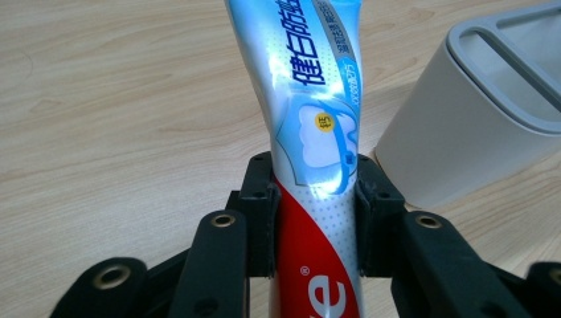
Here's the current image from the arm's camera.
Locate the tube and estimate the distance from the camera (centimetres).
Answer:
x=311, y=126, 8.5 cm
